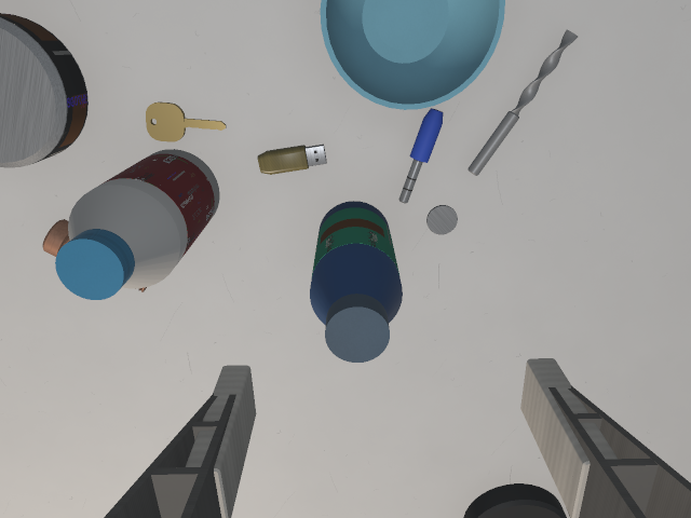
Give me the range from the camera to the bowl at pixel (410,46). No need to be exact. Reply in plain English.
The bowl at pixel (410,46) sits about 31 centimeters away.
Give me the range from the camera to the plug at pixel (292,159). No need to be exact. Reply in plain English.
The plug at pixel (292,159) sits about 33 centimeters away.
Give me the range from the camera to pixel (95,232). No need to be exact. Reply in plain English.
Pixel (95,232) sits about 23 centimeters away.
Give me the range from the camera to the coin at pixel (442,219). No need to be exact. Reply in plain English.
The coin at pixel (442,219) sits about 35 centimeters away.
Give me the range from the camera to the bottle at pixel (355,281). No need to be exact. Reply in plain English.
The bottle at pixel (355,281) sits about 25 centimeters away.
